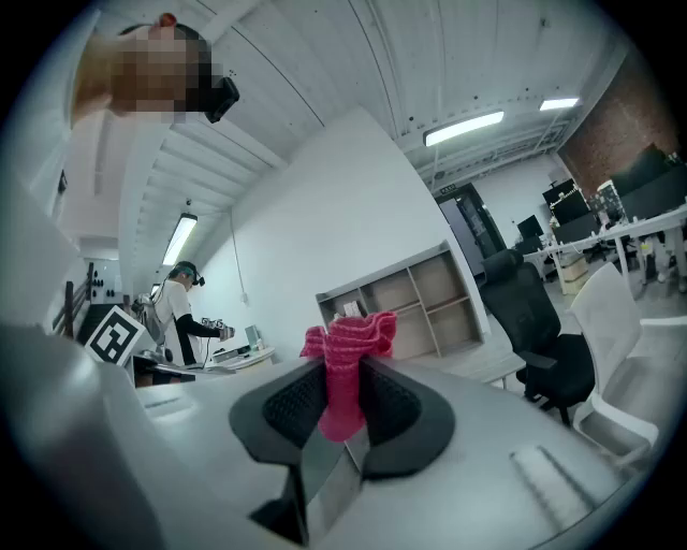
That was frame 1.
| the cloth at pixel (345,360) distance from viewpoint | 0.09 meters. |
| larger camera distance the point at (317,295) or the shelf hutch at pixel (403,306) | The point at (317,295). |
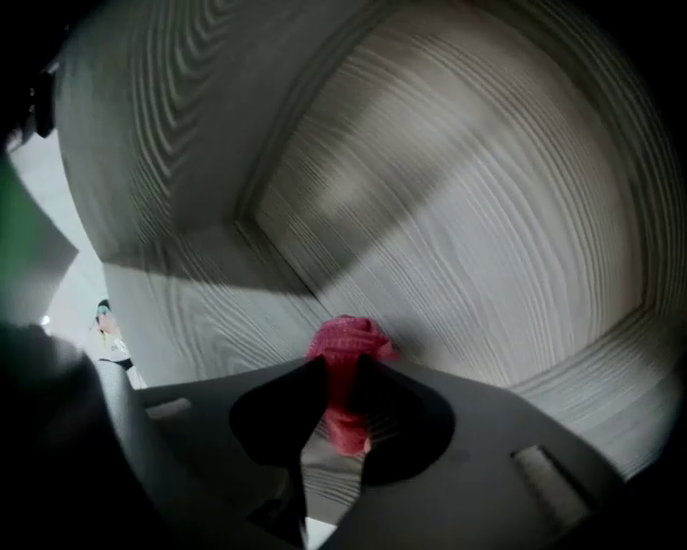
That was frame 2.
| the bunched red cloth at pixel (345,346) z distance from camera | 0.09 meters. |
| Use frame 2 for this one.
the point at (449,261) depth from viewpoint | 0.08 meters. |
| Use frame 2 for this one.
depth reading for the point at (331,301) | 0.14 meters. |
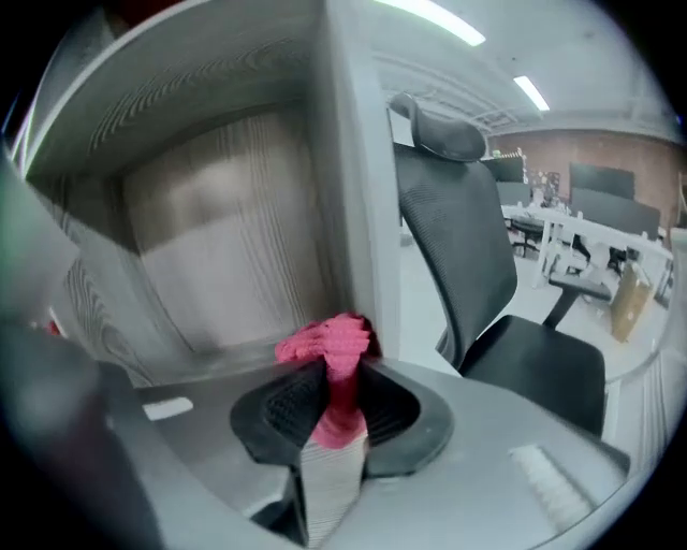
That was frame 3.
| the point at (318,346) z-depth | 0.10 meters. |
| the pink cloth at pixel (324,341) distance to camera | 0.10 meters. |
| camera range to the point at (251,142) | 0.13 meters. |
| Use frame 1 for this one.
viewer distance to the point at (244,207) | 1.73 meters. |
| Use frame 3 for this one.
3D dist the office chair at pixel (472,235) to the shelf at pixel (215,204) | 0.49 meters. |
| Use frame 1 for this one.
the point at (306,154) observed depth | 1.37 meters. |
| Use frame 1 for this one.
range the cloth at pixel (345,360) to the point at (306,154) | 1.81 meters. |
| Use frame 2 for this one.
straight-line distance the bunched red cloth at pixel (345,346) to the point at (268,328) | 0.06 meters. |
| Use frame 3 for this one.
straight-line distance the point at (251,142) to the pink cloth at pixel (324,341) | 0.20 meters. |
